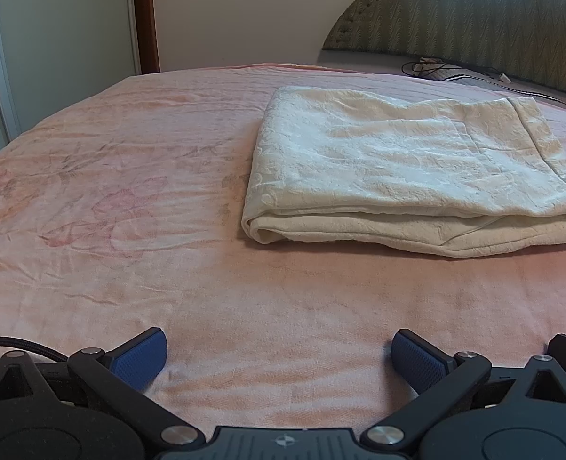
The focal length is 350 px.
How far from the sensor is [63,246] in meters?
0.199

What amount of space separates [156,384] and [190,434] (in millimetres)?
81

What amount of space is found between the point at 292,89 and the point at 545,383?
33.9 centimetres

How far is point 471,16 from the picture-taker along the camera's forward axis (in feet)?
3.547

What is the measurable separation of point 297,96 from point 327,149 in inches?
4.06

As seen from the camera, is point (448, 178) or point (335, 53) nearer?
point (448, 178)

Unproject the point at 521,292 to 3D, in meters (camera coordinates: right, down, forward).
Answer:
(0.141, 0.034, 0.171)

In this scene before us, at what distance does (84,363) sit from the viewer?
0.260 feet

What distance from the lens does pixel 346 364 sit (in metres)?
0.140

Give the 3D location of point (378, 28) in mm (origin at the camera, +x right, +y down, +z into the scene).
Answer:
(371, -802, 1191)

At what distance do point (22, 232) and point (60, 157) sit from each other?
0.445ft

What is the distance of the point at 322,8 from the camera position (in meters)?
1.197

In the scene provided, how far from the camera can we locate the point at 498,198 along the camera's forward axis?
19.5 cm

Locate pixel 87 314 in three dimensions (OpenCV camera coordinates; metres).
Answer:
(-0.101, 0.042, 0.157)

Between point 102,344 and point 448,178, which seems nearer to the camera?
point 102,344

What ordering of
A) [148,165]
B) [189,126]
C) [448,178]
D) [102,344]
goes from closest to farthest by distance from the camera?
[102,344] < [448,178] < [148,165] < [189,126]

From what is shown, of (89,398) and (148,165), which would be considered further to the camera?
(148,165)

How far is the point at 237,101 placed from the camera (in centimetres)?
44.9

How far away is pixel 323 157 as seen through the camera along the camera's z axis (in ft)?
0.792

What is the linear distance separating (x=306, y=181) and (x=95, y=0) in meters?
1.281

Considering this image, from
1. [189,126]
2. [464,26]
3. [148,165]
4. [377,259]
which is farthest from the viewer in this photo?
[464,26]

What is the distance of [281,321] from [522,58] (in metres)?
1.616

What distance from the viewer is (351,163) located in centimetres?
22.7
